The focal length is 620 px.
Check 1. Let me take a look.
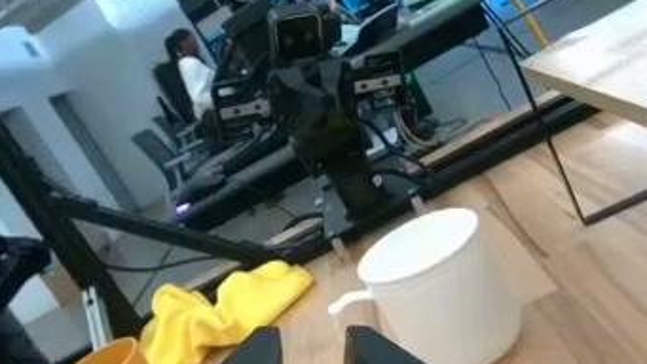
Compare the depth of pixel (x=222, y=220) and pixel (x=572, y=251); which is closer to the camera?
Pixel (x=572, y=251)

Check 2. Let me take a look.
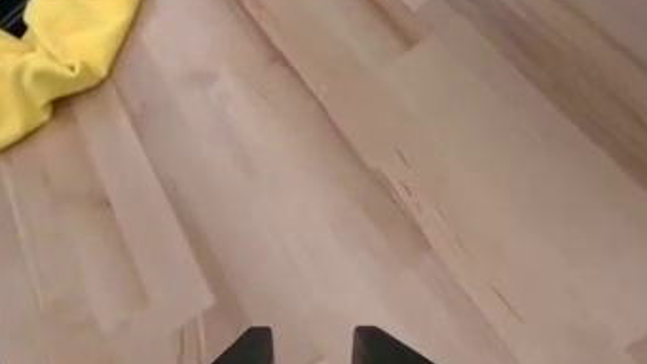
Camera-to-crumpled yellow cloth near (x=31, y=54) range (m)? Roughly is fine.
0.55 m

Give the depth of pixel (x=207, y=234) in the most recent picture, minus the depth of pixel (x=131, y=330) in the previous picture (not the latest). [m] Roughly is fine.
-0.35 m

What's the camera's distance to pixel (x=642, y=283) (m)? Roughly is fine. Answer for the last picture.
0.34 m

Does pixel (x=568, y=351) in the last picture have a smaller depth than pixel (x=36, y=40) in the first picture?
Yes

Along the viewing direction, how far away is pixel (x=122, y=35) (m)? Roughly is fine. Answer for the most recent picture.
0.58 m

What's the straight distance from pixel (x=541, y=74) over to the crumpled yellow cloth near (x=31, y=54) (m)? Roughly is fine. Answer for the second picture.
0.43 m

